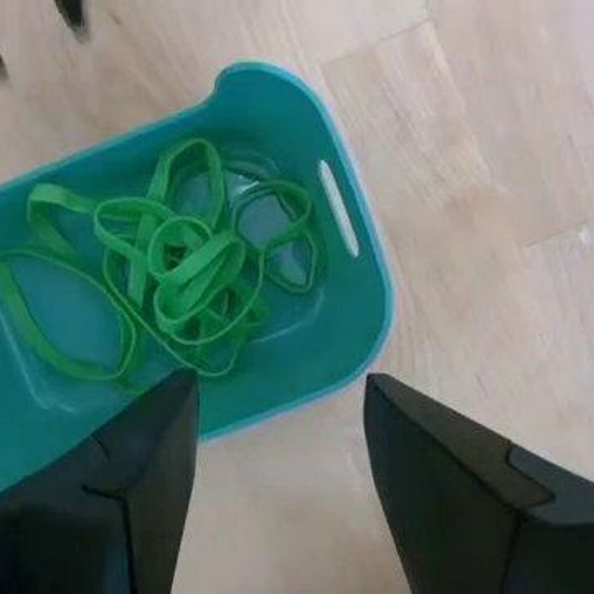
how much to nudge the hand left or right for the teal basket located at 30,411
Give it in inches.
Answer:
Approximately 3.7 in left.
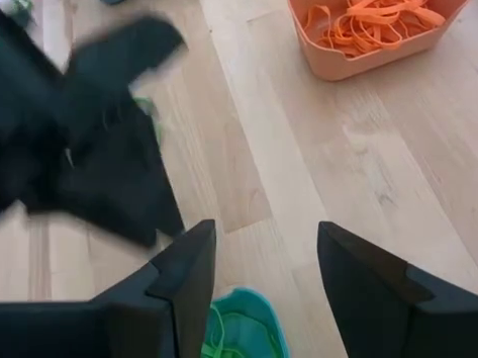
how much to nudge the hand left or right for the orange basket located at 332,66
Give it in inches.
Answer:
Approximately 3.1 in right.
